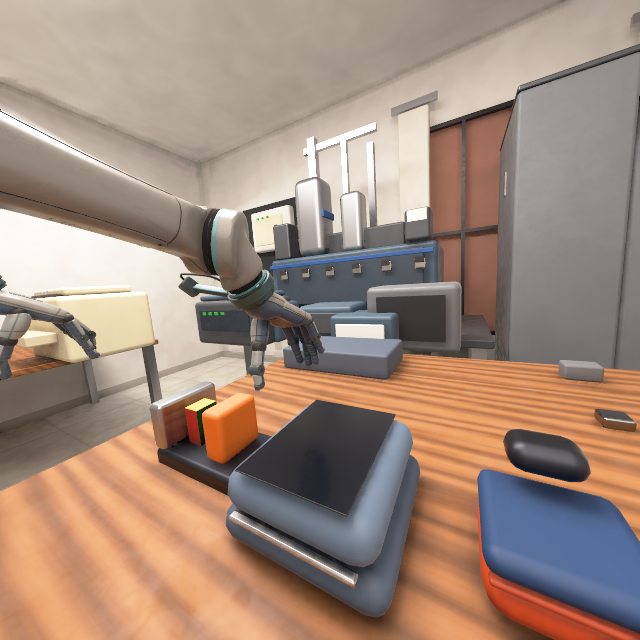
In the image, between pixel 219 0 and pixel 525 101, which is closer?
pixel 525 101

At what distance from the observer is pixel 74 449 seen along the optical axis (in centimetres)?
191.0

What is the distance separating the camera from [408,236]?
1.714 m

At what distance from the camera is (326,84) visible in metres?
2.510

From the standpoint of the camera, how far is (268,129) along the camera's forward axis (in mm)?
3162

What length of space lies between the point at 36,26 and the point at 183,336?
116.76 inches

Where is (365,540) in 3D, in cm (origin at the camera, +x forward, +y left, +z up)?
(25.8, -4.6, -22.1)

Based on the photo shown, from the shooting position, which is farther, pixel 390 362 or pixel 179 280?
pixel 179 280

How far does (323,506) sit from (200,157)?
15.118 ft

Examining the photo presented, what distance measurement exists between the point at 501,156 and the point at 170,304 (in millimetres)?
3924

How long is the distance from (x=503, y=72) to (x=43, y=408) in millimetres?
5048

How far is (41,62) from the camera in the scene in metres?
2.069

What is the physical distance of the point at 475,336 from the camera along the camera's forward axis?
1.504 m

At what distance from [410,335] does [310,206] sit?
4.586 ft

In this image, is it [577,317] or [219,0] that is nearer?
[577,317]

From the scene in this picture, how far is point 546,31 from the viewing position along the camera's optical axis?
1.947m

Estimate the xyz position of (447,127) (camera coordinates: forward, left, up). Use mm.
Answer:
(2353, -1166, 1760)

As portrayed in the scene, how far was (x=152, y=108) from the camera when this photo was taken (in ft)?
8.750

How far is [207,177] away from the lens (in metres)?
3.858

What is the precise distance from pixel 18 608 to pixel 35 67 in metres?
3.602

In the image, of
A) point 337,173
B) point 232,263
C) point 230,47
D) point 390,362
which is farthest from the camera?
point 337,173

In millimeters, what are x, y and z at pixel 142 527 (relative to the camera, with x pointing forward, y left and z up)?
(396, 273, -319)

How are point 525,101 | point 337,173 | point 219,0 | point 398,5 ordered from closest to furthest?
point 525,101 → point 219,0 → point 398,5 → point 337,173
